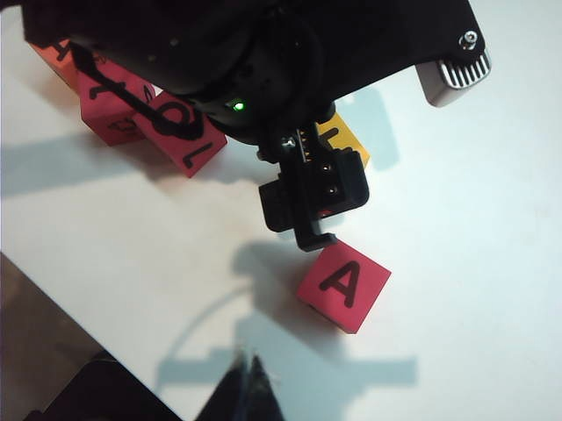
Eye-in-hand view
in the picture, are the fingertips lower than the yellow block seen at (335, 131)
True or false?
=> true
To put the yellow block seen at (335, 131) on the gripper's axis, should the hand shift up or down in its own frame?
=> down
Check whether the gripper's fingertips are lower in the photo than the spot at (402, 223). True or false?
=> true
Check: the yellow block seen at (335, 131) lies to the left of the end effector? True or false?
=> false
